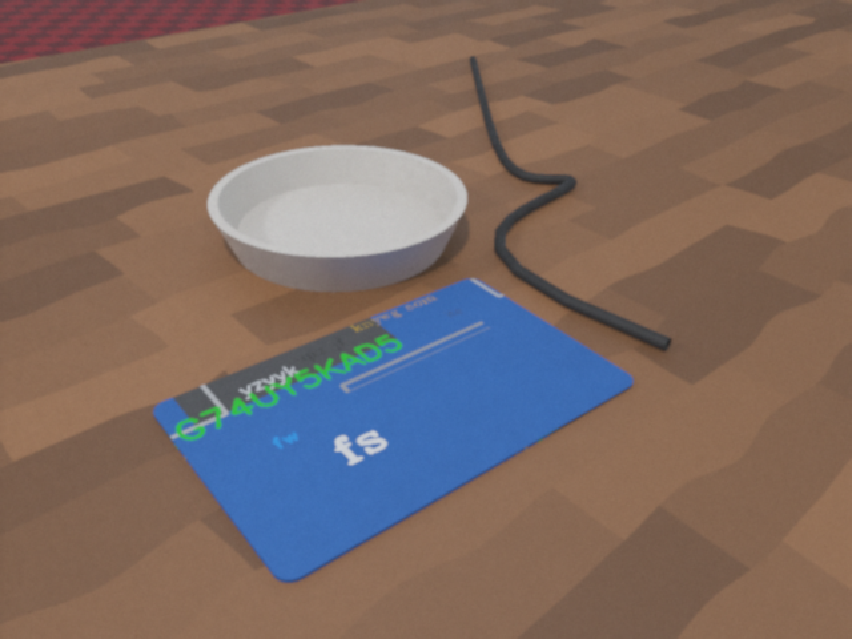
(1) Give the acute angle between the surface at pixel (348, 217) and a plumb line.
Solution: Around 90°
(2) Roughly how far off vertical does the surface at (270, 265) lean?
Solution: Around 23°
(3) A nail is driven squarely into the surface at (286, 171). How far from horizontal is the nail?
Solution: Around 22°
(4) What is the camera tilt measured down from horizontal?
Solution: Around 34°
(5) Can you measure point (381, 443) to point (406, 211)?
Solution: Around 9.5 cm
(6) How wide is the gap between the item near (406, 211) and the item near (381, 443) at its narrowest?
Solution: Around 0.9 cm
